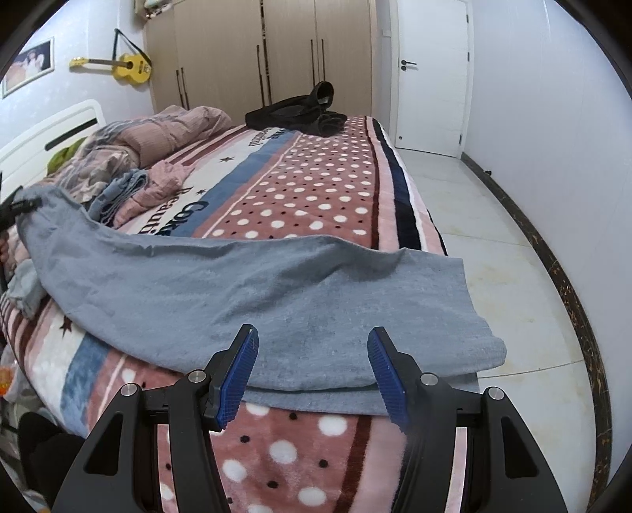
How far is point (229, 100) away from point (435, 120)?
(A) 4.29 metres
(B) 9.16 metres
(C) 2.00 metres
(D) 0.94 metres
C
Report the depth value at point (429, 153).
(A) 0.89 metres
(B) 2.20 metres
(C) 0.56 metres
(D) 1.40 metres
B
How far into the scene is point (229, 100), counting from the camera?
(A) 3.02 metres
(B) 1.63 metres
B
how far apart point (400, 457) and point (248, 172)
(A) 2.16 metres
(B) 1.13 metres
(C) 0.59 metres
C
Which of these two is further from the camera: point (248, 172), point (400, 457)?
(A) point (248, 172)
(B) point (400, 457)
A
